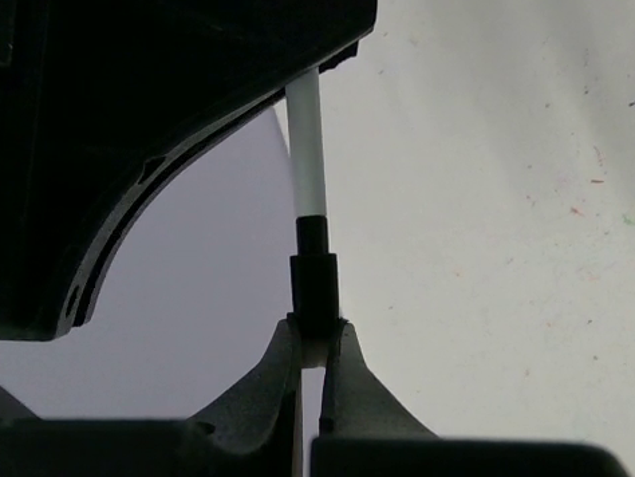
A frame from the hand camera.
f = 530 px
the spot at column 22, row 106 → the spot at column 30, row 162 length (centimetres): 1.1
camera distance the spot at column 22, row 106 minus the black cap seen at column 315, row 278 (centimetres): -3.8
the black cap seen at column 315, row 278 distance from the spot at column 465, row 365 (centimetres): 39.9
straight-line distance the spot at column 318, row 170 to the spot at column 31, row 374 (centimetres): 62.2
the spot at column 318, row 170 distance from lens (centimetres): 14.3
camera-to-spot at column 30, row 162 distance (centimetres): 10.4
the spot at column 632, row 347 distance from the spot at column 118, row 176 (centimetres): 33.1
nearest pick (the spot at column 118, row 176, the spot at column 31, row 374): spot at column 118, row 176
